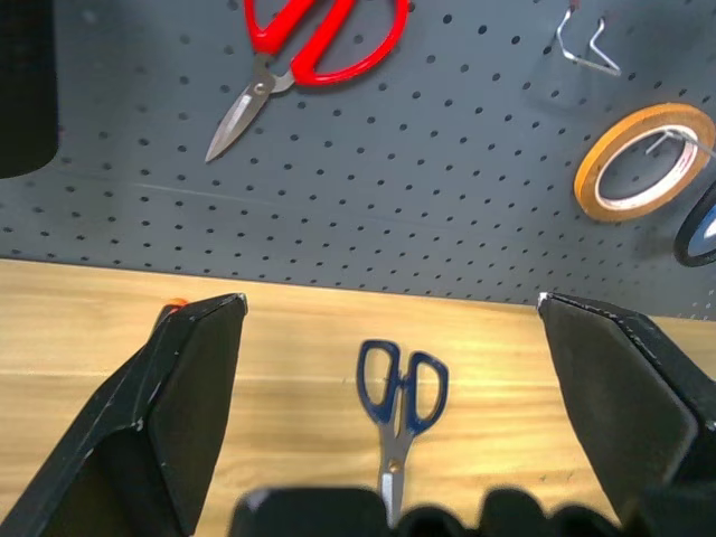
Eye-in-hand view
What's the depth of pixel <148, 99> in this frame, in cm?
Maybe 27.1cm.
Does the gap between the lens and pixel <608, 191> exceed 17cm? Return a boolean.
true
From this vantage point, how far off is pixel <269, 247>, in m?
0.375m, roughly.
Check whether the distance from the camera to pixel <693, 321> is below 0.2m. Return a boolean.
false
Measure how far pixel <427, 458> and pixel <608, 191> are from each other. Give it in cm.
roughly 26.0cm
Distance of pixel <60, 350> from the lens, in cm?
It's roughly 31.9cm from the lens.
